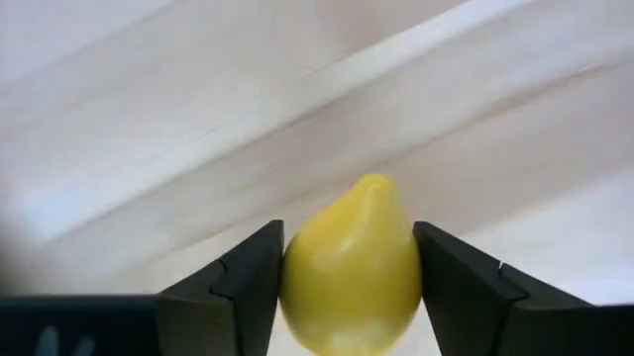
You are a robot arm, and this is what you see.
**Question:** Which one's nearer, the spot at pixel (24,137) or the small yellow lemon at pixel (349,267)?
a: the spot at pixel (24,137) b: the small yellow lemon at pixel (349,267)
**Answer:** b

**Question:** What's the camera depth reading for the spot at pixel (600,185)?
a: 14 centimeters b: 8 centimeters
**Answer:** a

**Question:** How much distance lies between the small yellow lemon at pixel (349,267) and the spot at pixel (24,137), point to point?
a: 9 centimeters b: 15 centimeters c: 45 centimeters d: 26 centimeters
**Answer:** b

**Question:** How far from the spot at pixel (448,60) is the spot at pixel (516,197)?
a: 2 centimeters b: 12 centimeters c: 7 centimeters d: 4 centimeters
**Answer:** c

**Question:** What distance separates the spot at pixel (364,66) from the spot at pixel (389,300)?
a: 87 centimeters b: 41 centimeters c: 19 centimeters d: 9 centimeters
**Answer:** d

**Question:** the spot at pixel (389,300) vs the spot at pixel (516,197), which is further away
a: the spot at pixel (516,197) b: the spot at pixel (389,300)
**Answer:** a

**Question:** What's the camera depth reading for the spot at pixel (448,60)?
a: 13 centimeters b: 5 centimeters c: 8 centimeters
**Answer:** a

